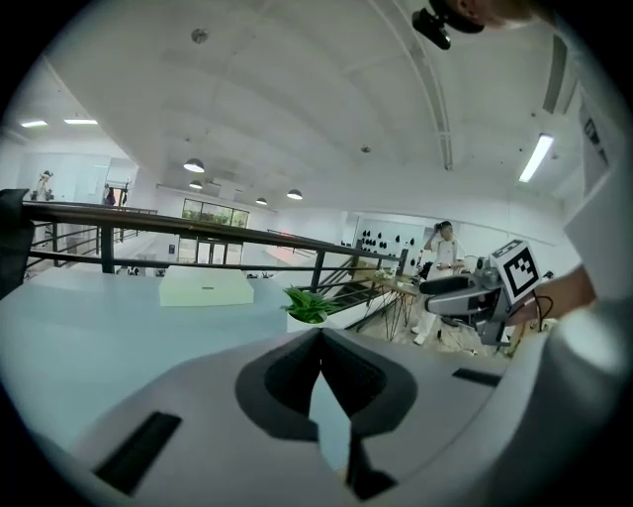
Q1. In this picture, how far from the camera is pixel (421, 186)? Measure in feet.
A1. 10.3 ft.

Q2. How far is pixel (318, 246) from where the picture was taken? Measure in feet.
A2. 3.9 ft.

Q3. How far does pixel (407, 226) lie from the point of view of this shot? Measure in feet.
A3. 16.6 ft.

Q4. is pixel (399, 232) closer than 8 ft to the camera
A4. No.

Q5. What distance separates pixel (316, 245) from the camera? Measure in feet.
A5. 3.9 ft.

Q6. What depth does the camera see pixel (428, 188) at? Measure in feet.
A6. 9.9 ft.

